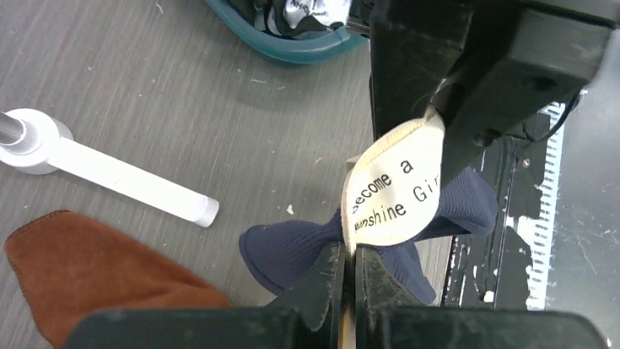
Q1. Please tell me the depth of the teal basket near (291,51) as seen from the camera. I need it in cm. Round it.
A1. 34 centimetres

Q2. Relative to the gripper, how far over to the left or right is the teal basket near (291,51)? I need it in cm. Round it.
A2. left 5 centimetres

